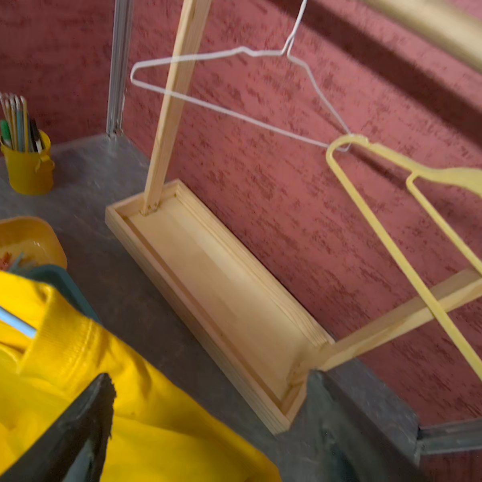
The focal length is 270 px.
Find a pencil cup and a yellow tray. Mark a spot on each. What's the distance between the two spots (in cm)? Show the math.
Pencil cup: at (31, 166), depth ≈ 59.7 cm
Yellow tray: at (25, 235), depth ≈ 55.7 cm
Offset across the image ≈ 14.2 cm
Depth offset = 59.7 − 55.7 = 4.0 cm
Total distance = √(offset across the image² + depth offset²) = √(14.2² + 4.0²) = 14.8 cm
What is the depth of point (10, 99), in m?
0.547
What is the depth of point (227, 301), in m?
0.650
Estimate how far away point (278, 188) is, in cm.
63.8
